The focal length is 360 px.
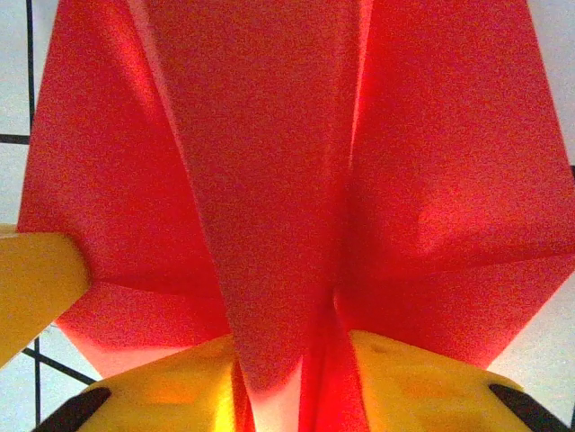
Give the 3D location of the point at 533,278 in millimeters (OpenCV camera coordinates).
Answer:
(55, 13, 78)

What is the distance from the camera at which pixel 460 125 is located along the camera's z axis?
81 millimetres

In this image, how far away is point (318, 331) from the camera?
8.9 centimetres

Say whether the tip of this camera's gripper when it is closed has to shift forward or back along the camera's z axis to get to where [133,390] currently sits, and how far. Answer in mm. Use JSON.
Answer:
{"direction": "back", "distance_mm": 29}

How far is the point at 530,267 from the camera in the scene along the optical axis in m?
0.078

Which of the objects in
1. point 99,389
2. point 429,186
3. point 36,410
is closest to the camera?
point 99,389

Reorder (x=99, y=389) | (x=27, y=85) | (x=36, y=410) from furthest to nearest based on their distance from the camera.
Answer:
1. (x=36, y=410)
2. (x=27, y=85)
3. (x=99, y=389)

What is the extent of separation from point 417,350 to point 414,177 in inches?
1.55

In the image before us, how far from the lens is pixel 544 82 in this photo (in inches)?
2.91

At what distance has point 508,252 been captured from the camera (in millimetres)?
79

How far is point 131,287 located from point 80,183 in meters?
0.031

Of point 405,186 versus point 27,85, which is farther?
point 27,85

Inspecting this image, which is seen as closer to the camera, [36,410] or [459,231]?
[459,231]

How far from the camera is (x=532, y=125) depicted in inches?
2.96

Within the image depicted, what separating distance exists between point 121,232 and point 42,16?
0.111 metres

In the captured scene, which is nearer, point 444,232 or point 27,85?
point 444,232

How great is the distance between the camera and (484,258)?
81 millimetres

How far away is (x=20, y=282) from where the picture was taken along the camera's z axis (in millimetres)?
75

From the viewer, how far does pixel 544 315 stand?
3.08 inches

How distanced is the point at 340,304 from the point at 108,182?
0.071 meters

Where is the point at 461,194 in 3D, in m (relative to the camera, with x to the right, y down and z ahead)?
(0.041, -0.006, 0.082)

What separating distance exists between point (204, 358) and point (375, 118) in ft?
0.221

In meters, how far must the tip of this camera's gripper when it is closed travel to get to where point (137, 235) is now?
0.052

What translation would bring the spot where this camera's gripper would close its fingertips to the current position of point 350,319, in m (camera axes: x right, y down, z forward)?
(0.015, -0.008, 0.001)

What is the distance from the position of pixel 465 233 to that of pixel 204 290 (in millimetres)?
69

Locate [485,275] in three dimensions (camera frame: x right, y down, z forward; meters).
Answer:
(0.046, 0.013, 0.081)

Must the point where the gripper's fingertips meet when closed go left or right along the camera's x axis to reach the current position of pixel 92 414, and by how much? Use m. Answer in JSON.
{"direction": "left", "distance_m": 0.034}
